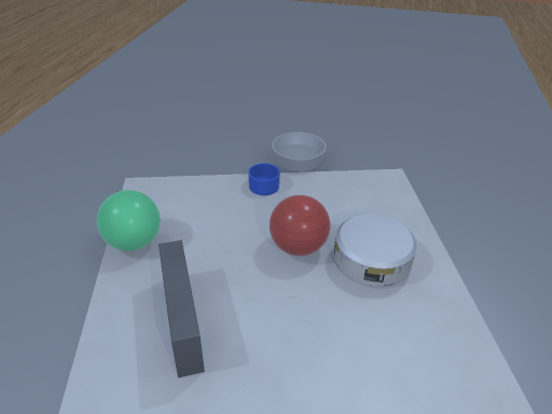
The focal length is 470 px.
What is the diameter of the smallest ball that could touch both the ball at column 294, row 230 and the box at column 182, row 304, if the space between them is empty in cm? 9.5 cm
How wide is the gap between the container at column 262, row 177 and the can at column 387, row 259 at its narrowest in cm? 12.0 cm
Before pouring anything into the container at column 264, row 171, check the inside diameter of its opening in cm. 3.8 cm
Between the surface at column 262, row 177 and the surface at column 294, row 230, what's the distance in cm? 16.9 cm
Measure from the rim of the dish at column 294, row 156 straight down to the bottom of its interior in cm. 1.7 cm
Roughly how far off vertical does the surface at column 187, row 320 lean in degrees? 90°
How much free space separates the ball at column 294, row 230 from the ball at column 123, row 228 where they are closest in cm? 12.0 cm
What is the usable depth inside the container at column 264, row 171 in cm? 1.8 cm
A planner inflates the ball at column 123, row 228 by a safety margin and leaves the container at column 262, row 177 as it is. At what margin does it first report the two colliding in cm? 13.1 cm
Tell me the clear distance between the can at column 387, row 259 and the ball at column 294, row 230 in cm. 0.7 cm
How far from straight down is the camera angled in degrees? 52°
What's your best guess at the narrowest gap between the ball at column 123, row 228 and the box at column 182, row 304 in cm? 3.9 cm
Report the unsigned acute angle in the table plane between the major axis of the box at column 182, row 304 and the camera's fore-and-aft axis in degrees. 17°
